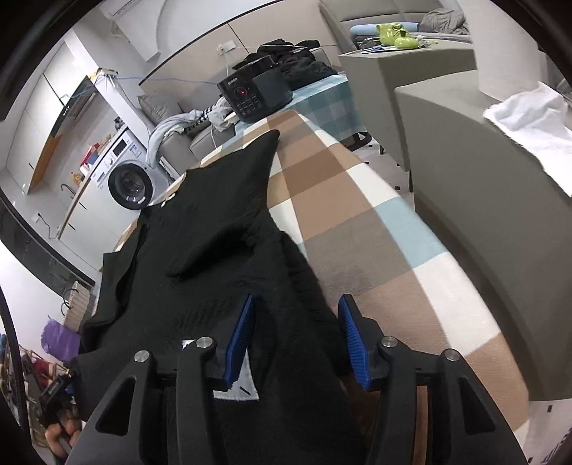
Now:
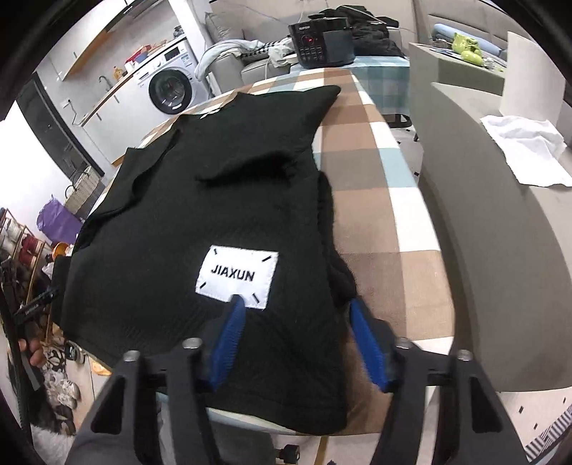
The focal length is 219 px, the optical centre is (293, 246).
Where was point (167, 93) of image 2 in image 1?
[129, 188]
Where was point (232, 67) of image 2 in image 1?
[180, 145]
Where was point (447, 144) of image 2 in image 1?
[441, 155]
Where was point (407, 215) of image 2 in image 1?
[449, 292]
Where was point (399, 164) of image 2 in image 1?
[409, 215]
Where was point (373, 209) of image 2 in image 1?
[405, 304]
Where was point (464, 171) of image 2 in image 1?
[474, 183]
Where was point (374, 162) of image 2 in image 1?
[378, 227]
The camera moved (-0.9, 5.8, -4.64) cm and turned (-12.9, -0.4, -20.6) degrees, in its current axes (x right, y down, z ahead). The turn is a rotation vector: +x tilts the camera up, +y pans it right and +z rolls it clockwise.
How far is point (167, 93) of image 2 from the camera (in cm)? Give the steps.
Match in image 1: (129, 188)
Lens distortion: too large to triangulate
Depth ≈ 135.9 cm
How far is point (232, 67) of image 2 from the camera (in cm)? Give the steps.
Match in image 1: (180, 145)
Lens distortion: too large to triangulate
Depth ≈ 112.8 cm
